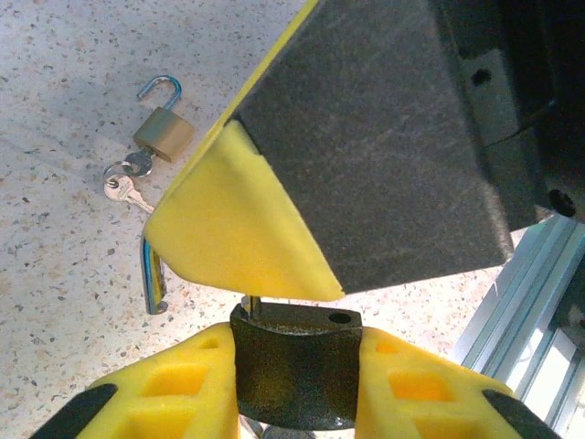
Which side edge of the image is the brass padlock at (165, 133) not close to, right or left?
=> right
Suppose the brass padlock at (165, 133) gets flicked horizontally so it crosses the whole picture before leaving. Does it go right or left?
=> right
